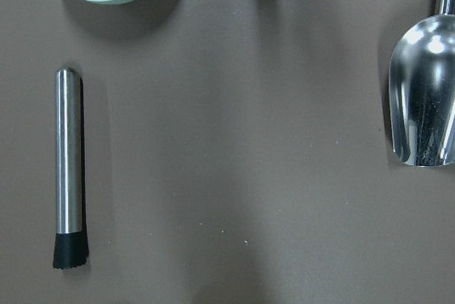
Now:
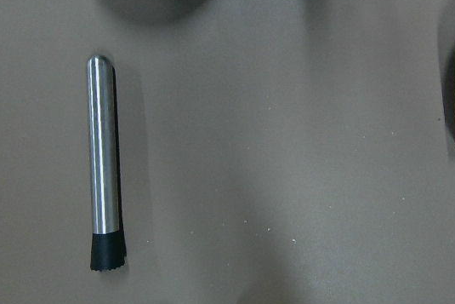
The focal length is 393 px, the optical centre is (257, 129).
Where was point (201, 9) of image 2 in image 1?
[164, 27]
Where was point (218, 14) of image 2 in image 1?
[179, 32]
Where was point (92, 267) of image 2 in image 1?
[54, 266]
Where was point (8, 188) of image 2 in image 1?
out of view
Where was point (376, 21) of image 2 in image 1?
[322, 40]
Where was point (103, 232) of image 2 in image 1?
[66, 232]
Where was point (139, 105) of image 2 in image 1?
[105, 114]
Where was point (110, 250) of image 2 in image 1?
[72, 250]
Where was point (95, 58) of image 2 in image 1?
[64, 70]
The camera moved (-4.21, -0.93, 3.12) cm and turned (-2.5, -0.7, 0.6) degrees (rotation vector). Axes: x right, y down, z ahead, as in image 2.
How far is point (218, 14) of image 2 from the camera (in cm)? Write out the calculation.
In image 1: (179, 32)
Lens distortion: small
With the camera's turn undone = (179, 32) rotated by (2.5, 0.7, -0.6) degrees = (182, 15)
Disparity in x = 182 - 218 = -36 px
Pixels from centre = 182 - 257 = -75 px
Depth = (focal length · move right - pixels from centre · move ahead) / disparity = (393 · (-4.21) - (-75) · 3.12) / (-36) = (-1654.53 - (-234)) / (-36) = -1420.53 / (-36) = 39.5 cm
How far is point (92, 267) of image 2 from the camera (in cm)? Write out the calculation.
In image 1: (54, 266)
Lens distortion: small
With the camera's turn undone = (54, 266) rotated by (2.5, 0.7, -0.6) degrees = (64, 248)
Disparity in x = 64 - 92 = -28 px
Pixels from centre = 64 - 257 = -193 px
Depth = (focal length · move right - pixels from centre · move ahead) / disparity = (393 · (-4.21) - (-193) · 3.12) / (-28) = (-1654.53 - (-602.16)) / (-28) = -1052.37 / (-28) = 37.6 cm
